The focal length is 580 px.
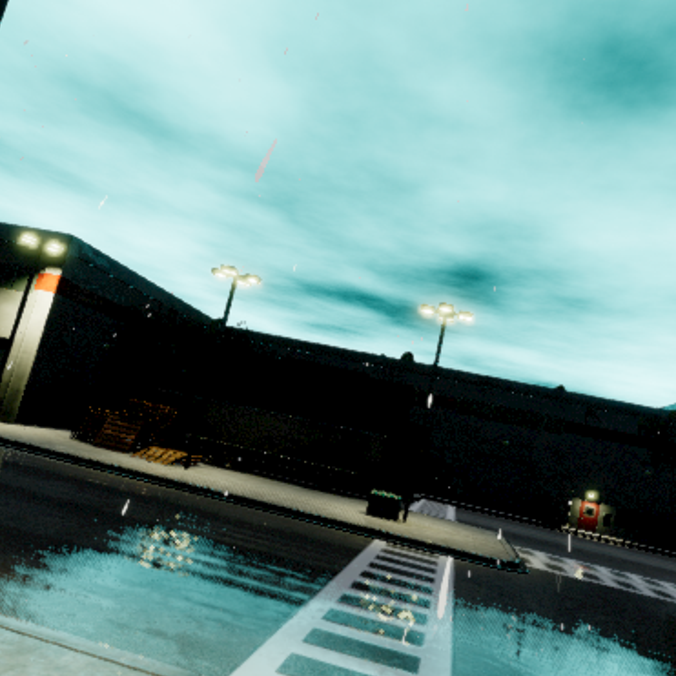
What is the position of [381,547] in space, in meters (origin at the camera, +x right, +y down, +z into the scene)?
(1.53, 7.12, 19.47)

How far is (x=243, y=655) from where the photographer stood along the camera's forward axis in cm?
823

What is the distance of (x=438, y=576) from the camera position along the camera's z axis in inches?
652

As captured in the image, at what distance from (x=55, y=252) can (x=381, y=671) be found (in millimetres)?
31908

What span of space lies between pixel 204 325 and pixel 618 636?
42.9 meters

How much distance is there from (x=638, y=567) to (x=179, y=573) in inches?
1087

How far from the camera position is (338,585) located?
1318cm

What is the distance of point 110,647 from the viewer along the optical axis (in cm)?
695

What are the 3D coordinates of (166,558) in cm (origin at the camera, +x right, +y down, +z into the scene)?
(-361, 473, 1255)

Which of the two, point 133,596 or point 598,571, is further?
point 598,571

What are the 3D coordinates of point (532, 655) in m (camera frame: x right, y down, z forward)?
(3.80, 6.16, 10.91)

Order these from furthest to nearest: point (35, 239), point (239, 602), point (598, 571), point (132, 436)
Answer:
point (35, 239) > point (132, 436) > point (598, 571) > point (239, 602)

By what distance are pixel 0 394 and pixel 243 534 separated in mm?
22791

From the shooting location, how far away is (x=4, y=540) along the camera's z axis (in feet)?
37.7

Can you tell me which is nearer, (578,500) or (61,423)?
(61,423)

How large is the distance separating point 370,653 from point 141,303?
36676mm

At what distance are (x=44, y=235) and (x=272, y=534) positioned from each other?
2514 centimetres

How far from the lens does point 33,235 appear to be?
31.4 metres

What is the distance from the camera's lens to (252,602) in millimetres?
10720

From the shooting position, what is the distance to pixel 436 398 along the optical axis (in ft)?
164

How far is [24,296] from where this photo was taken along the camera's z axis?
31895 mm

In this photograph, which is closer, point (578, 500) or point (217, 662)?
point (217, 662)

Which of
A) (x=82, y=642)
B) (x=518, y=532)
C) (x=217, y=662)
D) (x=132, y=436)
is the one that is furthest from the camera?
(x=518, y=532)
